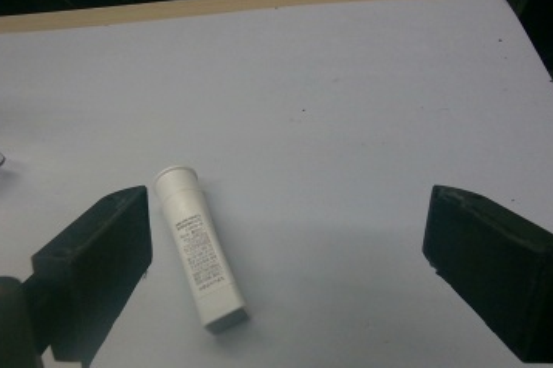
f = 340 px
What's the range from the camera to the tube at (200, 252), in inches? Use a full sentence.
Looking through the camera, the tube at (200, 252) is about 6.2 in away.
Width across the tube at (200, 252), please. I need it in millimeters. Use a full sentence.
For the tube at (200, 252), the width is 19 mm.
